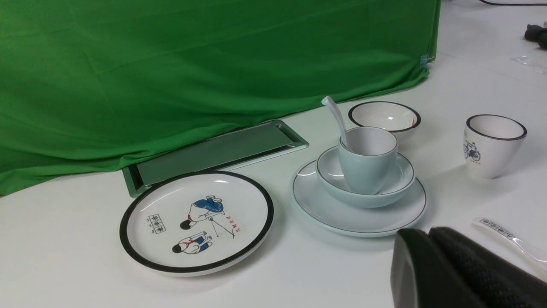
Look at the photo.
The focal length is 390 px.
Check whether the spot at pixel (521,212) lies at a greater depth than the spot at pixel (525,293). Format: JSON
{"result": true}

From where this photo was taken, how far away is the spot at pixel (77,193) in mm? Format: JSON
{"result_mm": 568}

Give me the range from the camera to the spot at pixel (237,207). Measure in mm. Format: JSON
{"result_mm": 517}

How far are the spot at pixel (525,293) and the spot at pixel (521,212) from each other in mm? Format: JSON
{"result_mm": 509}

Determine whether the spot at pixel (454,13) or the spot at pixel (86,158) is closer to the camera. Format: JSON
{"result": "spot at pixel (86,158)"}

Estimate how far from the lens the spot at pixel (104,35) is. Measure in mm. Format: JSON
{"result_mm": 558}

